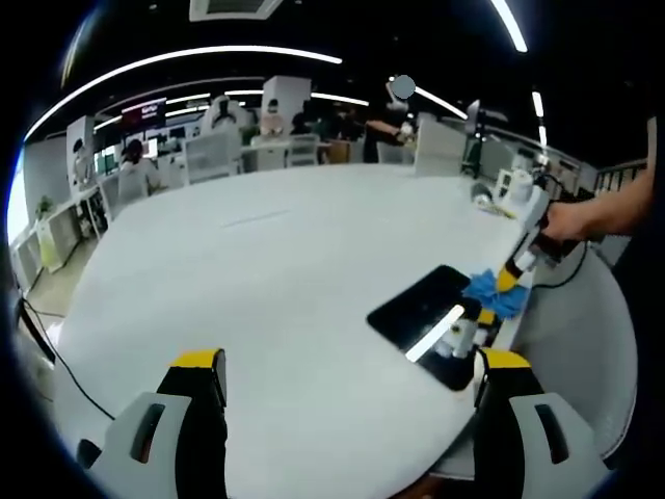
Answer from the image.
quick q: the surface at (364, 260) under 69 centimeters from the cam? Yes
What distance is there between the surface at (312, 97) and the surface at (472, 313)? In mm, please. The distance is about 4963 millimeters.
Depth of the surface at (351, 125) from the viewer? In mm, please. 4106 millimeters, roughly.
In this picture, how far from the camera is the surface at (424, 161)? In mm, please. Looks like 1232 millimeters.
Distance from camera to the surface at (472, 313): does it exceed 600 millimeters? No
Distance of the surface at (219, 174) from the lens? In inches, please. Around 67.5 inches.
